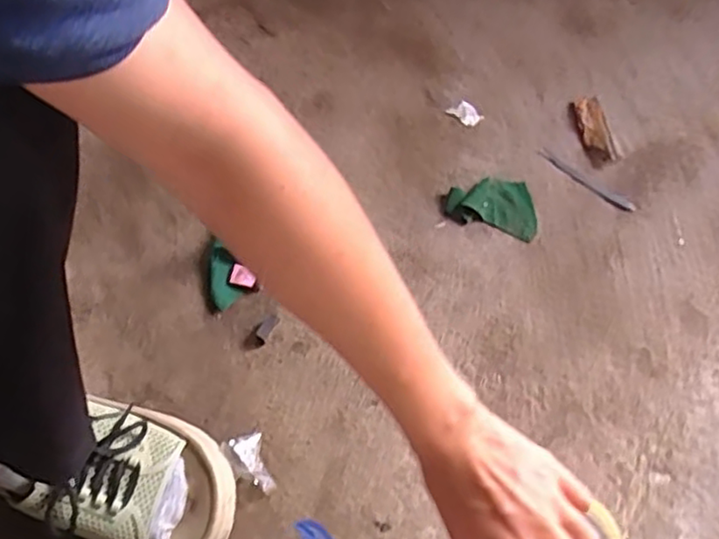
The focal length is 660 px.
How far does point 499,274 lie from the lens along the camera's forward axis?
0.62m

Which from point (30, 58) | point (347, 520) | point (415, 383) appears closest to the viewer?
point (30, 58)

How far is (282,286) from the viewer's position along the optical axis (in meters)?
0.31

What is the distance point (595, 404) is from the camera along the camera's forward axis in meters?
0.56

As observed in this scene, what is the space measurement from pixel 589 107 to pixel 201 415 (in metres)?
0.51

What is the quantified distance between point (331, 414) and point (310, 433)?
2.4 cm

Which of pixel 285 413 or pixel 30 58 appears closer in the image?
pixel 30 58

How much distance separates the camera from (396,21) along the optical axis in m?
0.78

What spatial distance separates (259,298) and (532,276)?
254mm

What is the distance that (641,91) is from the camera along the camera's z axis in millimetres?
729

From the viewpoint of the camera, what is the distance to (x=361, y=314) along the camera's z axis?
0.31 metres

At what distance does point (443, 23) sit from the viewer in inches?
30.64

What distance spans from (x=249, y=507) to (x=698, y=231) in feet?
1.62

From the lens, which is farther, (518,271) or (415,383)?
(518,271)

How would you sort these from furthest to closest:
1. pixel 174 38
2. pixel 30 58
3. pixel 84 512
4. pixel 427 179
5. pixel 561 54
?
pixel 561 54, pixel 427 179, pixel 84 512, pixel 174 38, pixel 30 58

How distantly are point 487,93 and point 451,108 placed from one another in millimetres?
52

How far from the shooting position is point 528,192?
66.1 cm

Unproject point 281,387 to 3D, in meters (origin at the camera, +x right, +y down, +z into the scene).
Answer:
(-0.067, 0.102, 0.566)

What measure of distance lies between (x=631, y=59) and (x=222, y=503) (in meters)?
0.64

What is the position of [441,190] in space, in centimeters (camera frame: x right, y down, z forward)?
(8.2, -8.0, 66.4)

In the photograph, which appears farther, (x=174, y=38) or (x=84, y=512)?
(x=84, y=512)

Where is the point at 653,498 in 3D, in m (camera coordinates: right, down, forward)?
(0.236, 0.184, 0.528)

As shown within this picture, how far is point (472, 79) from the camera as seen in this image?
2.429ft
